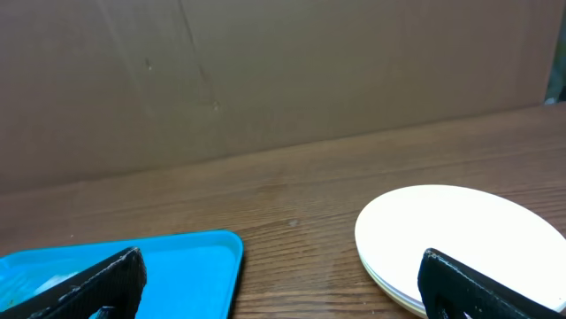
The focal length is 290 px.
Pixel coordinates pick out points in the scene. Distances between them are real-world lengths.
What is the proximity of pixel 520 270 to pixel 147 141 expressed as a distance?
0.663 m

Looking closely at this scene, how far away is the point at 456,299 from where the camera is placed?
0.248 ft

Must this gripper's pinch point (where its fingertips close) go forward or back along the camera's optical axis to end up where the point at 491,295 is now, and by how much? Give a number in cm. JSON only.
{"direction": "back", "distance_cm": 3.1}

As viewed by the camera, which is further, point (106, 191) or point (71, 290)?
point (106, 191)

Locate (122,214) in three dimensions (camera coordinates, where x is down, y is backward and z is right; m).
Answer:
(0.102, -0.517, -0.286)

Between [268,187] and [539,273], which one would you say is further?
[268,187]

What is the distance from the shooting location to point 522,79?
0.545m

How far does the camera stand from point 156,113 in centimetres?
61.1

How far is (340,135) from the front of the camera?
0.618m

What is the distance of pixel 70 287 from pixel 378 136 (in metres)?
0.590

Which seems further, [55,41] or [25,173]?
[25,173]

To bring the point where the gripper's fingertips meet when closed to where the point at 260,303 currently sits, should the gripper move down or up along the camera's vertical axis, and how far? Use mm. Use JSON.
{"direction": "down", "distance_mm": 114}

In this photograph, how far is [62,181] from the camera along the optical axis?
0.712 m

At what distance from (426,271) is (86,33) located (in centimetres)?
66.3

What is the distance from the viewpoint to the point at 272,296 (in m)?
0.299

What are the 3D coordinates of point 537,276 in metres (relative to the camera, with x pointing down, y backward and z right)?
(0.105, -0.255, 0.230)

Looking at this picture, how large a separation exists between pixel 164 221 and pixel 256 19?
38.5 centimetres

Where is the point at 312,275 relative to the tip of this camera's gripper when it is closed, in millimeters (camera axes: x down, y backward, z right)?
(93, -219, 35)

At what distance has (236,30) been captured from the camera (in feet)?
1.727

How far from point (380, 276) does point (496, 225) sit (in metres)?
0.153

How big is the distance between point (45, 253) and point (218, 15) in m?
0.479

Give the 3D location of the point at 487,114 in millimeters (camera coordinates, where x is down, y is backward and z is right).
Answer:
(-89, -578, 421)

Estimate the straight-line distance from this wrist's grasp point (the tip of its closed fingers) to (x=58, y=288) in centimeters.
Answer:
5.9

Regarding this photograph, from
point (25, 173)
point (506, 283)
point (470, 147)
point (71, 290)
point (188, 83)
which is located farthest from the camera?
point (25, 173)

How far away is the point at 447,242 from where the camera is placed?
307mm

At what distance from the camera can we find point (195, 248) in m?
0.389

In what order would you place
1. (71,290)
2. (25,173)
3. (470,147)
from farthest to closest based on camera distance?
1. (25,173)
2. (470,147)
3. (71,290)
